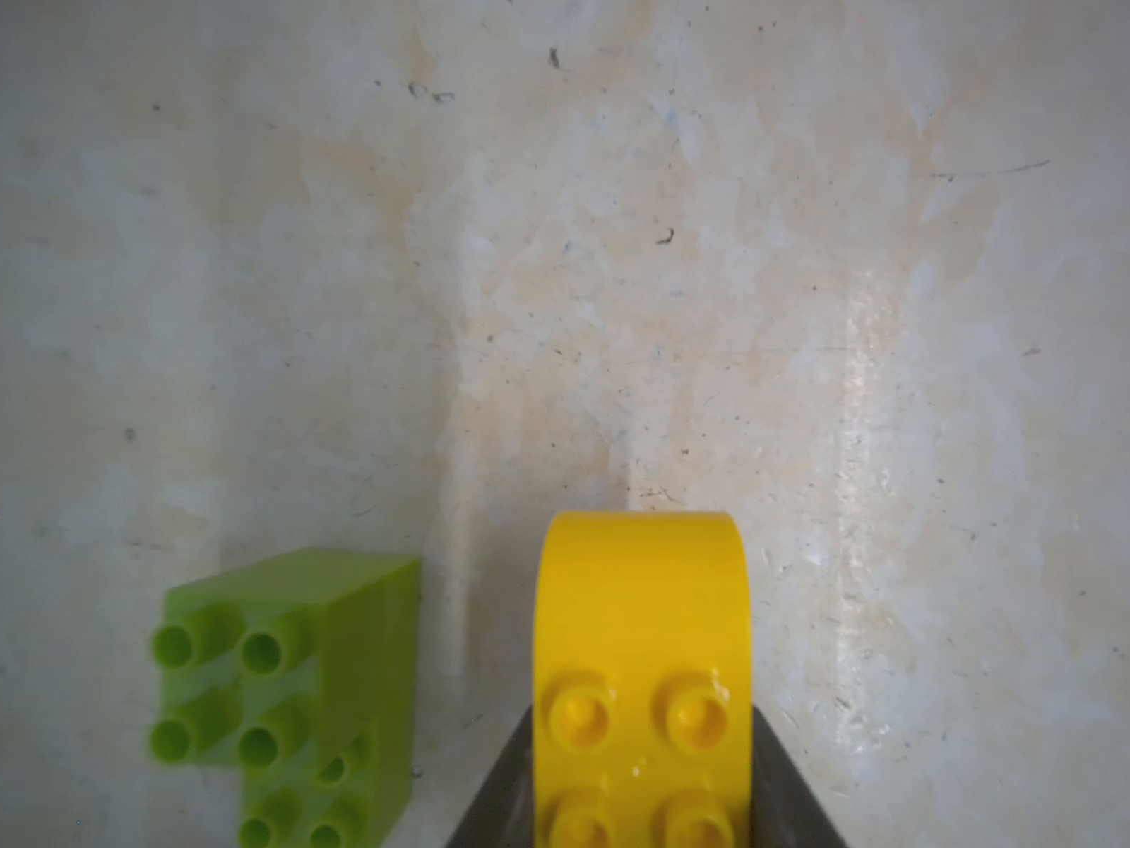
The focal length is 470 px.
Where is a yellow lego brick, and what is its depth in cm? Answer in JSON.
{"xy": [643, 587], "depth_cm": 6.5}
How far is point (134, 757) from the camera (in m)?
0.12
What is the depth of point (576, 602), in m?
0.07
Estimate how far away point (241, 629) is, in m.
0.09
